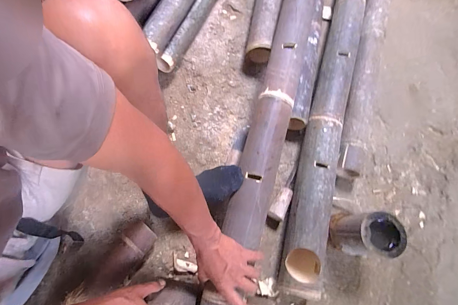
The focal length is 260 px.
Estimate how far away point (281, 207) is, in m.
0.637
